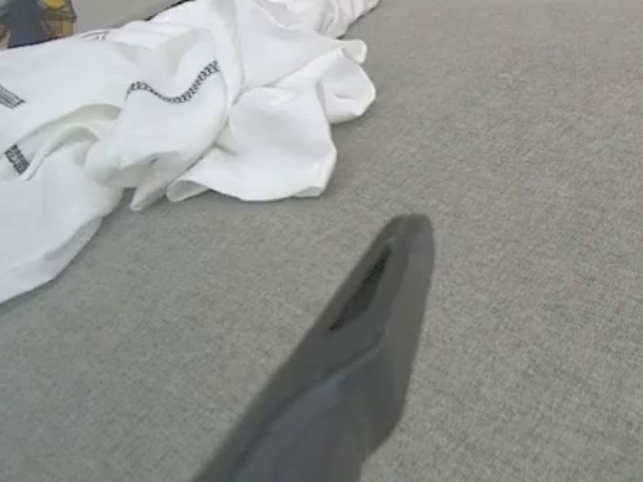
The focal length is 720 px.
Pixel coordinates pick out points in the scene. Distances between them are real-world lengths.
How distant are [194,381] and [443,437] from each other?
10.4cm

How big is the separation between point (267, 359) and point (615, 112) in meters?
0.174

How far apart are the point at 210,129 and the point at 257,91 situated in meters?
0.029

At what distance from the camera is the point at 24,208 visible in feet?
1.329

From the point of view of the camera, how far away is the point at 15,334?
36.7 centimetres

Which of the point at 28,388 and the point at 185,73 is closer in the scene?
the point at 28,388

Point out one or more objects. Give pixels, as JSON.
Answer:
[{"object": "garment", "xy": [126, 104]}]

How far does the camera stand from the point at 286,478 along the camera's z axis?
0.074 metres

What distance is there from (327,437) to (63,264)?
0.331 meters

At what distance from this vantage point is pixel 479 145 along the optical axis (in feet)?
1.044

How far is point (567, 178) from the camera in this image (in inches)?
10.67

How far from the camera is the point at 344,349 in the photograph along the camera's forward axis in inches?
3.41

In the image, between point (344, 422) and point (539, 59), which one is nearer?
point (344, 422)

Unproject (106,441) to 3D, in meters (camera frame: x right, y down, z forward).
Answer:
(-0.069, 0.067, 0.283)

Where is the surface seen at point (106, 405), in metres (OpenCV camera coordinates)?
(-0.073, 0.057, 0.298)

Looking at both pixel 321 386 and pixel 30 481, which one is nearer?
pixel 321 386

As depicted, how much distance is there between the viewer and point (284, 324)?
11.07 inches

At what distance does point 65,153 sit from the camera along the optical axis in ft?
1.402
